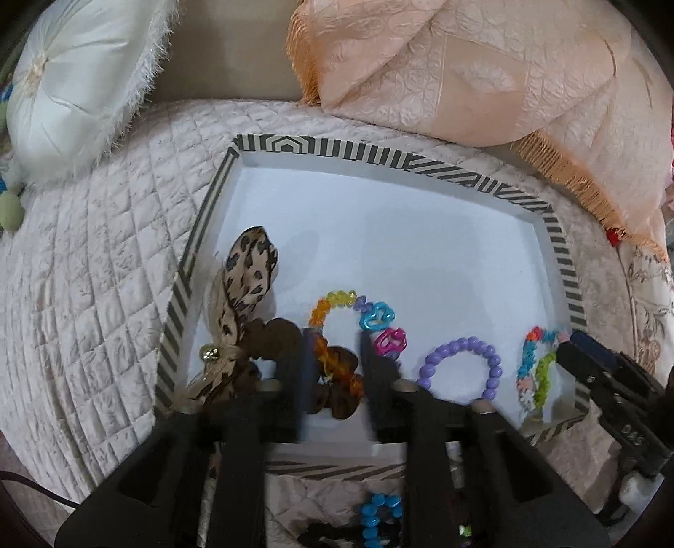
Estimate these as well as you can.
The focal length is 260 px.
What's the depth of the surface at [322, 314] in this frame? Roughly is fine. 0.16 meters
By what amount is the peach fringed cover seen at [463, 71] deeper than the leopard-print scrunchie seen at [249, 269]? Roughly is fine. 0.06 meters
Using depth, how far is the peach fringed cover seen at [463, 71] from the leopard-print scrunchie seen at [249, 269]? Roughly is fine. 0.30 meters
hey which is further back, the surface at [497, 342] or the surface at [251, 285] The surface at [497, 342]
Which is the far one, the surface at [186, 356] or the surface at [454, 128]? The surface at [454, 128]
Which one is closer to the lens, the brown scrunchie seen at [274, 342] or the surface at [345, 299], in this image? The brown scrunchie seen at [274, 342]
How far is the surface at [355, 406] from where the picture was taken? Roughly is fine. 0.14 meters
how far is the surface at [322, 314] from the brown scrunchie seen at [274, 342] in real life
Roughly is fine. 0.04 meters
